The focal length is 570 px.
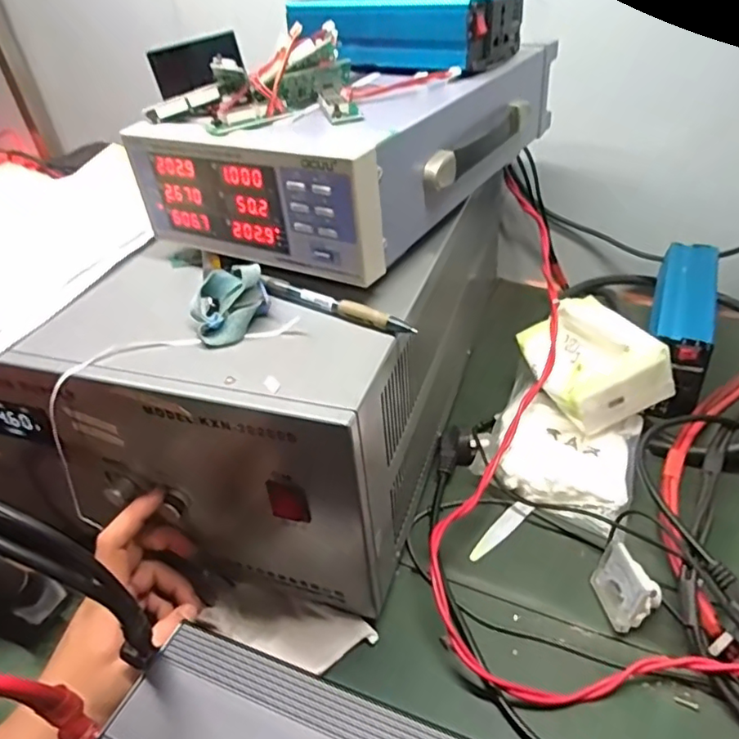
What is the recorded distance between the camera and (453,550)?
0.472 m

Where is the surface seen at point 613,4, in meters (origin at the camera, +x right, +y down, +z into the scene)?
(0.299, -0.447, 0.698)

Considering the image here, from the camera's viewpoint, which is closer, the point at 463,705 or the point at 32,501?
the point at 463,705

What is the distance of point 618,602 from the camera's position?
41.5 cm

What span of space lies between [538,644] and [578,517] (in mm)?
117

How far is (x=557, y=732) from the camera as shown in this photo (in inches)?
14.40

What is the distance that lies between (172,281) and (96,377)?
0.440 ft

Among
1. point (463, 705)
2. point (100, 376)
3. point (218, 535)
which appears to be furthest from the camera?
point (218, 535)

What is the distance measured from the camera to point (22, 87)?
1.104 m

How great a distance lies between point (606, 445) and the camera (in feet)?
1.670

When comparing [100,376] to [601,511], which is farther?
[601,511]

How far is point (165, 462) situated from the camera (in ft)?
1.442

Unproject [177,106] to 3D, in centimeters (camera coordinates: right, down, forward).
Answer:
(-14.6, -20.0, 43.4)

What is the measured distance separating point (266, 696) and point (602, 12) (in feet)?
2.651

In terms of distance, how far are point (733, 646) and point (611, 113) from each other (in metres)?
0.647

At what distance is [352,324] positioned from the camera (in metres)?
0.378

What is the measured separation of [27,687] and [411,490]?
0.988ft

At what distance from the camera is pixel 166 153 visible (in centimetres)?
41.7

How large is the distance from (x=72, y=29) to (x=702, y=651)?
1343 millimetres

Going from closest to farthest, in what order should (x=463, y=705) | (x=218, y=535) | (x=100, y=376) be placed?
(x=100, y=376)
(x=463, y=705)
(x=218, y=535)

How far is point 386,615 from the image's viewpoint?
17.76 inches

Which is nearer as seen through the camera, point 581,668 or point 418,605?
point 581,668

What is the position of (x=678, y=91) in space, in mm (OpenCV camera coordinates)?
(385, -348, 712)
